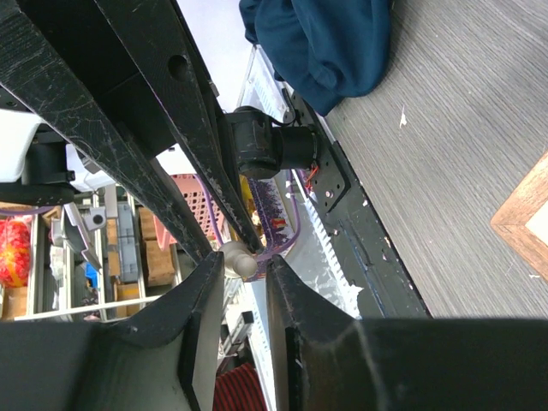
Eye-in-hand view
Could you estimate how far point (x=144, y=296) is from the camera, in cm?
roughly 325.6 cm
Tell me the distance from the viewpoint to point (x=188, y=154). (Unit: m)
roughly 0.142 m
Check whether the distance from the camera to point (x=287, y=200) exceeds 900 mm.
no
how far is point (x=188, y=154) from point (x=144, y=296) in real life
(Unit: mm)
roughly 3421 mm
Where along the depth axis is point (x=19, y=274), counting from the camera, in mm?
roughly 3061 mm
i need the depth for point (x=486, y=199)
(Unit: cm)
roughly 32.1 cm
